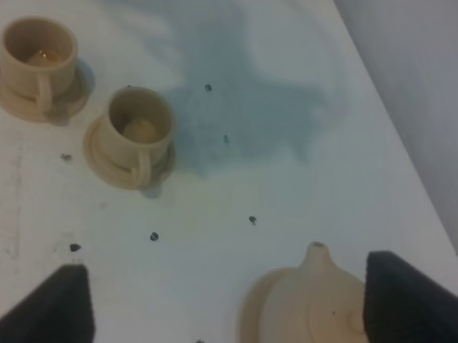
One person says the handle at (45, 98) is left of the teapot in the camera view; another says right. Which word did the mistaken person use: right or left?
right
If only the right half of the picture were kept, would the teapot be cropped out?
no
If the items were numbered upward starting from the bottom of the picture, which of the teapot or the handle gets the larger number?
the handle
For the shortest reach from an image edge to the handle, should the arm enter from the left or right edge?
left
